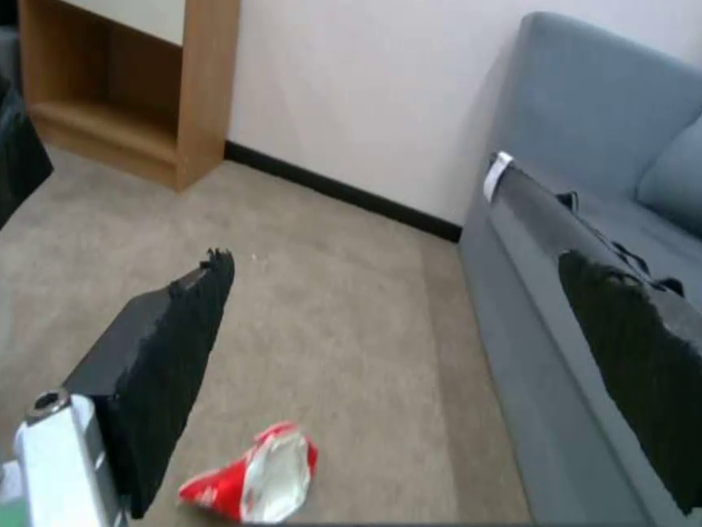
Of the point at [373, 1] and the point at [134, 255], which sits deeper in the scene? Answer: point at [373, 1]
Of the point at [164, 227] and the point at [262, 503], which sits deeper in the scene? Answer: point at [164, 227]
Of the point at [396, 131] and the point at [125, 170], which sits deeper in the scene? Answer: point at [396, 131]
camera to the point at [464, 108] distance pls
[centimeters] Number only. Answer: 124.4
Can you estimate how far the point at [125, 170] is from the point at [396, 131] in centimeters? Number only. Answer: 78.5
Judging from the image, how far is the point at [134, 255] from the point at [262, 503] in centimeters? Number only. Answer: 51.7
